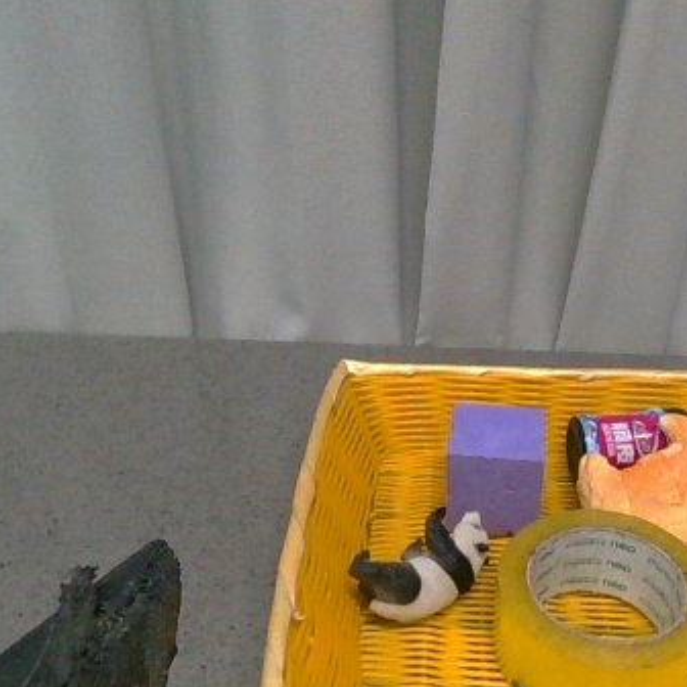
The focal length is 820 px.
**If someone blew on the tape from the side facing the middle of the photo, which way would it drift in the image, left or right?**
right

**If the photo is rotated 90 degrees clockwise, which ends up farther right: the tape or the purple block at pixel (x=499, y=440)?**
the purple block

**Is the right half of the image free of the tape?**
no

